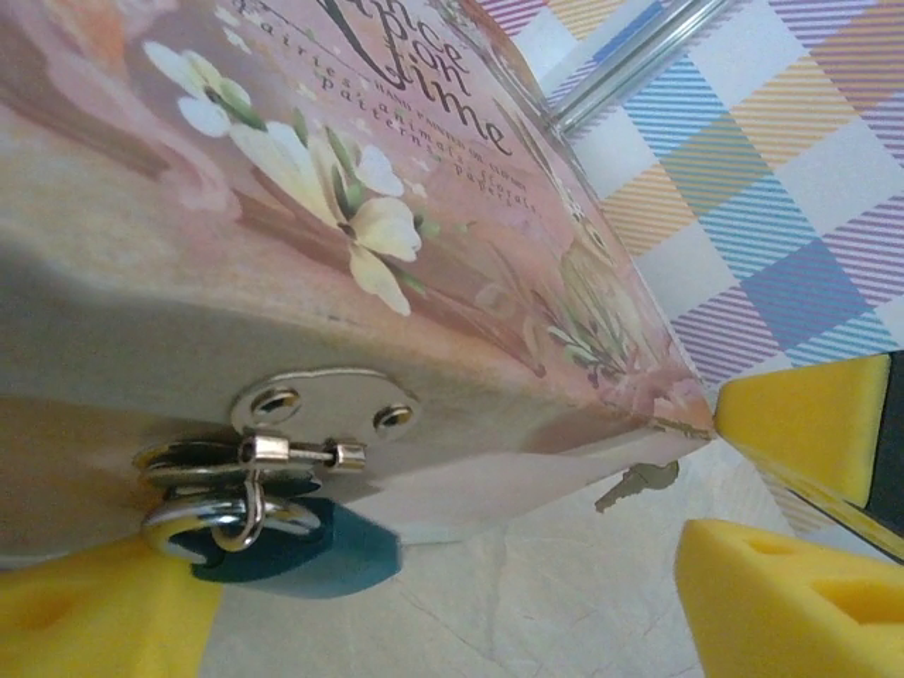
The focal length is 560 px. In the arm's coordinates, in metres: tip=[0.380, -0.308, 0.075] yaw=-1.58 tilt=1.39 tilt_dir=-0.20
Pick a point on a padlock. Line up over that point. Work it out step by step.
Padlock: pixel (304, 555)
Spot straight below the gripper: (266, 638)
Offset right in the image ≈ -0.025 m, after correcting for the viewing angle (in raw pixels, the point is right of the landing spot)
Offset up in the image ≈ -0.009 m, after correcting for the viewing angle (in raw pixels, the point is above the landing spot)
Image right, in the arm's axes = (cos(yaw), sin(yaw)) = (cos(-1.58), sin(-1.58)) = (-0.009, -1.000)
Image up, in the arm's axes = (-sin(yaw), cos(yaw)) = (1.000, -0.009)
Move = offset right · image right + offset up · image up = -0.025 · (-0.009, -1.000) + (-0.009) · (1.000, -0.009) = (-0.009, 0.025) m
Goal = tip + move = (0.380, -0.308) + (-0.009, 0.025) = (0.371, -0.283) m
Distance to move = √((-0.009)² + 0.025²) = 0.027 m
Already lined up (within 0.02 m)? 0.027 ≥ 0.02, so no
